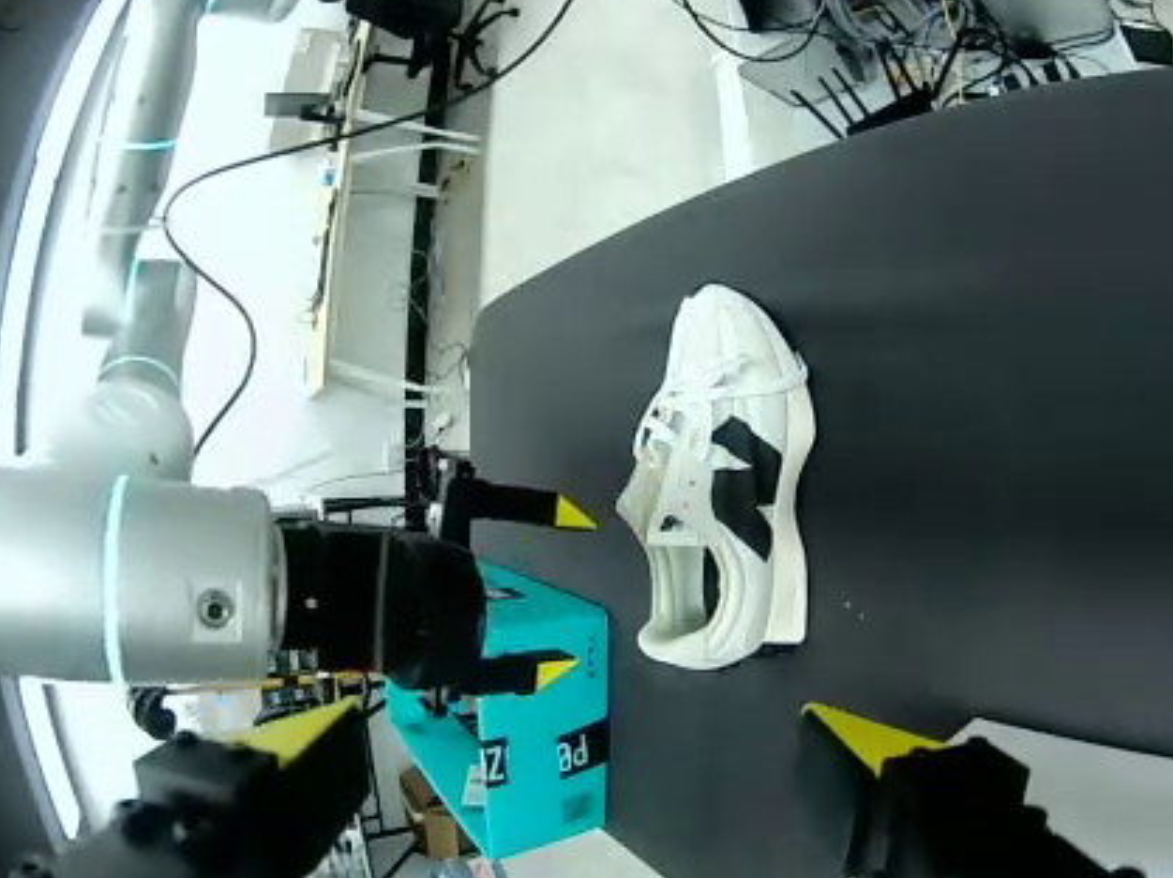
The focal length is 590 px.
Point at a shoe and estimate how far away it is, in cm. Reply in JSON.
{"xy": [727, 507], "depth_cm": 39.3}
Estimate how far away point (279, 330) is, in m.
2.892
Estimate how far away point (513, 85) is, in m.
2.427
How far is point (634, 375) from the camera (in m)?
0.587
